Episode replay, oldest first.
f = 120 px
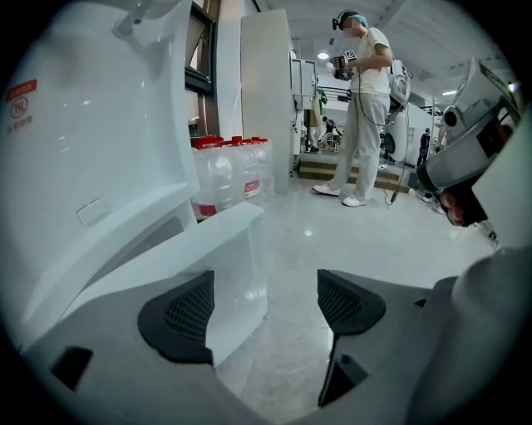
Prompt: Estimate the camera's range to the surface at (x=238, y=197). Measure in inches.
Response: In camera coordinates, the surface at (x=238, y=197) has a depth of 22 inches.

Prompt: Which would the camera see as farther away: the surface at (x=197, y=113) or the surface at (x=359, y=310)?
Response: Between the surface at (x=197, y=113) and the surface at (x=359, y=310), the object deeper in the scene is the surface at (x=197, y=113).

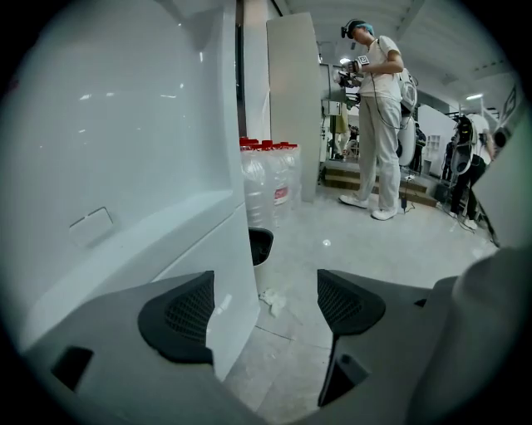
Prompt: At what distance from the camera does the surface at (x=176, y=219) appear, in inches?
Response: The z-distance from the camera to the surface at (x=176, y=219) is 3 inches.

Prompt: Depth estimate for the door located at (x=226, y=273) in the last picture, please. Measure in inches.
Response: The distance between the lens and the door located at (x=226, y=273) in the last picture is 6 inches.

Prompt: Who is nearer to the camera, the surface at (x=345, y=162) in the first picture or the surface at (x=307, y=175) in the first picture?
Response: Weighing the surface at (x=345, y=162) in the first picture against the surface at (x=307, y=175) in the first picture for camera distance, the nearer is the surface at (x=345, y=162) in the first picture.

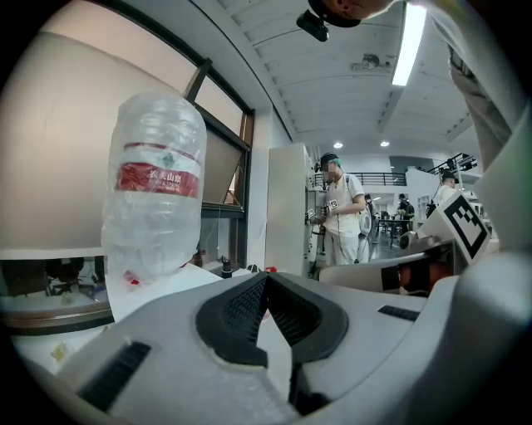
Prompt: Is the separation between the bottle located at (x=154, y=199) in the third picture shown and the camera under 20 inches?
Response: yes

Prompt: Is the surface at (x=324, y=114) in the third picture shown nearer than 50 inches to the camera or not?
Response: no

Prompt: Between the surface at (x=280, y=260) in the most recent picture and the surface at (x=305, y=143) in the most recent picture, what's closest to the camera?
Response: Of the surface at (x=280, y=260) in the most recent picture and the surface at (x=305, y=143) in the most recent picture, nearest the camera position is the surface at (x=280, y=260) in the most recent picture.

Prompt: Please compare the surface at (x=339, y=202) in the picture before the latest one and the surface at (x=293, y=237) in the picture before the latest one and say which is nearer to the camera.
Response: Between the surface at (x=339, y=202) in the picture before the latest one and the surface at (x=293, y=237) in the picture before the latest one, the lens is nearest to the surface at (x=293, y=237) in the picture before the latest one.

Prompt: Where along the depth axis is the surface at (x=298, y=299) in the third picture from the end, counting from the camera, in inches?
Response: The surface at (x=298, y=299) in the third picture from the end appears at a camera distance of 15 inches.

